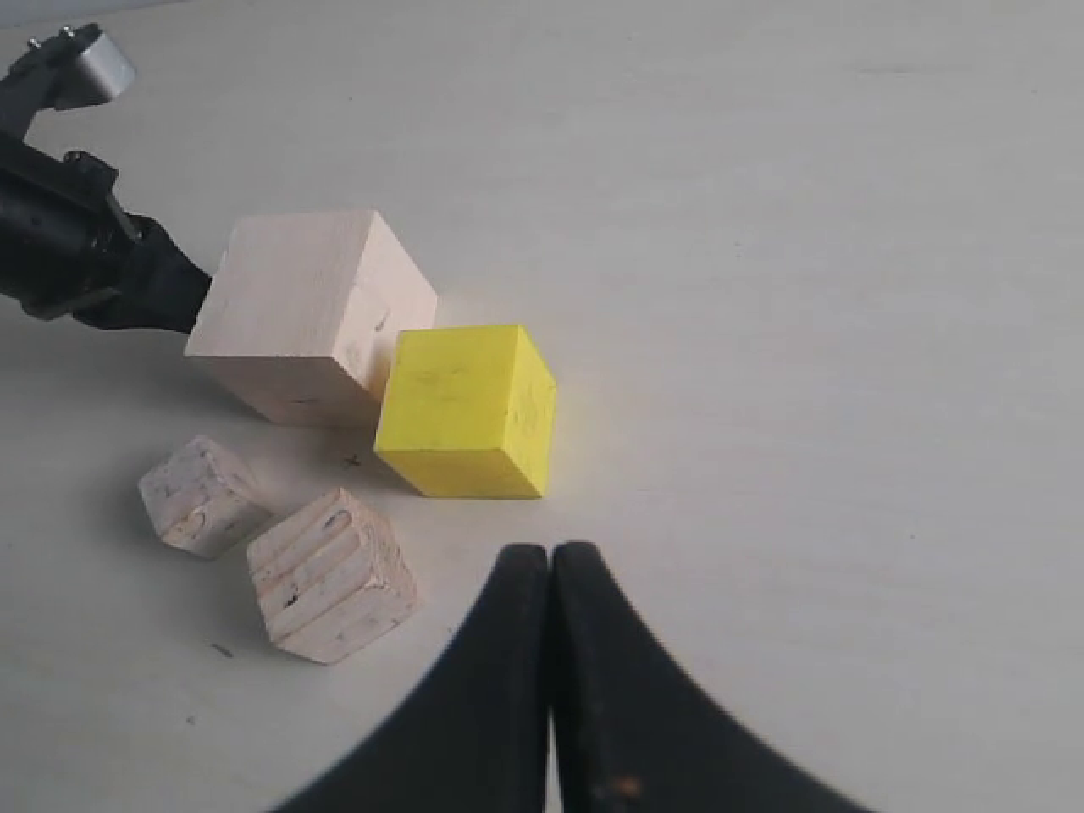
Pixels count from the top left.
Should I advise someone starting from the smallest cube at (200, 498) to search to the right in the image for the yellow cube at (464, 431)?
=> yes
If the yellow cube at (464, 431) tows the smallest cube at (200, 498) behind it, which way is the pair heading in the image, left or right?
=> right
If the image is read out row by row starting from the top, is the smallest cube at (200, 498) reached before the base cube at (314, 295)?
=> no
